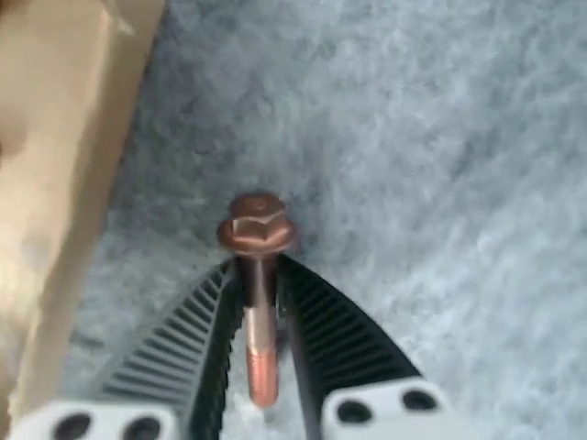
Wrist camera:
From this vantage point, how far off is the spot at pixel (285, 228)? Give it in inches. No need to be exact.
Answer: 4
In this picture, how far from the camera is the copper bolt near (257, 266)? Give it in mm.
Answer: 112
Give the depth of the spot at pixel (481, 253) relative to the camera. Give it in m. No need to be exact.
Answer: 0.12
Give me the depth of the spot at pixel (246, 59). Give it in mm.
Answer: 96
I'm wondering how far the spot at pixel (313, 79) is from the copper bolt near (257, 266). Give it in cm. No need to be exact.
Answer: 5
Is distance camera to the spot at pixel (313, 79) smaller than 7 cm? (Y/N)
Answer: N.
